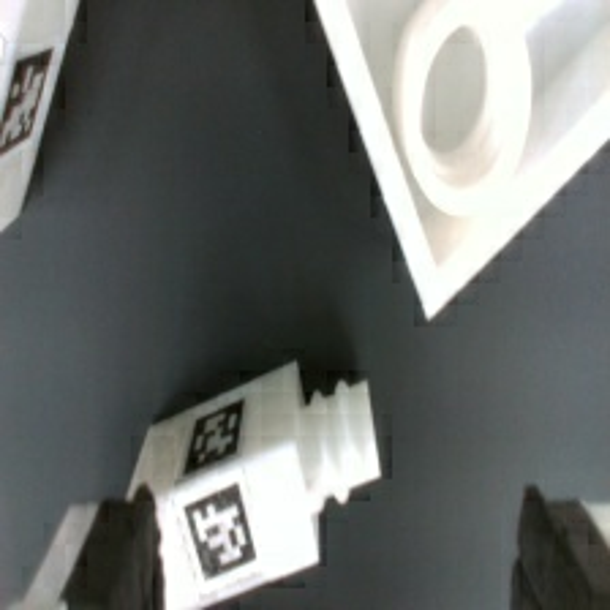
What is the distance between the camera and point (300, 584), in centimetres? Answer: Its depth is about 19.6cm.
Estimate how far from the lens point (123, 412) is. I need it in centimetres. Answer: 17.6cm.
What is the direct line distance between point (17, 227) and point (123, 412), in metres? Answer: Around 0.055m.
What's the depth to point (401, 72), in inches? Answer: Point (401, 72) sits about 5.0in away.
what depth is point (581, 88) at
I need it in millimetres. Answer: Somewhere near 131mm.
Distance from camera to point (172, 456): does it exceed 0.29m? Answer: no
